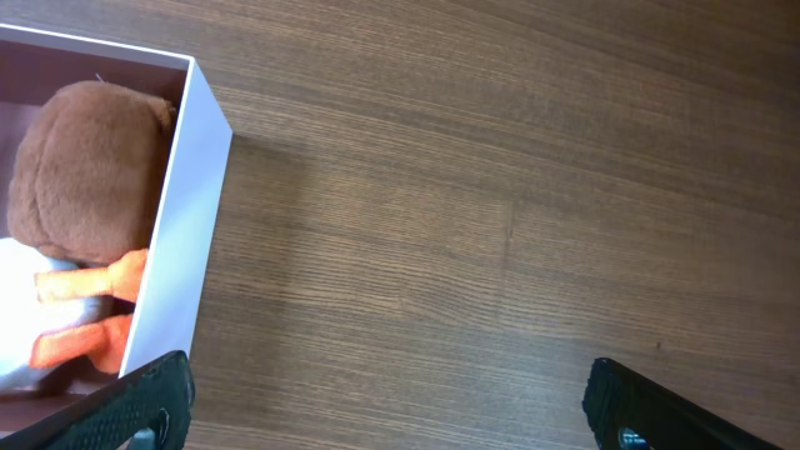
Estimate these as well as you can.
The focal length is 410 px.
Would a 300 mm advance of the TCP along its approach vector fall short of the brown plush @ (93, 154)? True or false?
False
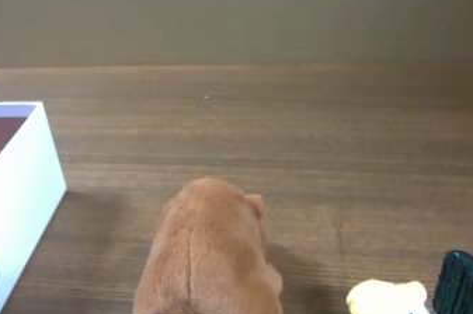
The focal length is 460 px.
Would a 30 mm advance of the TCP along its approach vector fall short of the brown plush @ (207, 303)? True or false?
True
